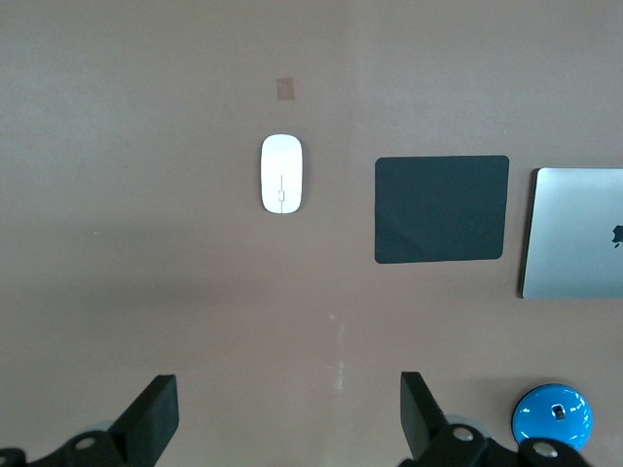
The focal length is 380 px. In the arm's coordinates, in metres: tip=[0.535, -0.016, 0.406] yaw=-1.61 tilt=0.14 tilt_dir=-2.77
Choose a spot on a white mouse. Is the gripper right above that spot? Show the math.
White mouse: pixel (282, 151)
Spot straight below the gripper: (292, 220)
Gap right in the image ~ -0.011 m
Gap up in the image ~ 0.103 m
Image right, in the arm's axes = (cos(yaw), sin(yaw)) = (cos(-1.61), sin(-1.61)) = (-0.039, -0.999)
Image up, in the arm's axes = (-sin(yaw), cos(yaw)) = (0.999, -0.039)
Move = gap right * image right + gap up * image up = -0.011 * (-0.039, -0.999) + 0.103 * (0.999, -0.039) = (0.103, 0.007) m
New position = tip + move = (0.535, -0.016) + (0.103, 0.007) = (0.638, -0.009) m
Length of the move = sqrt(0.103**2 + 0.007**2) = 0.103 m
Lined up (within 0.02 m)? 0.103 >= 0.02, so no
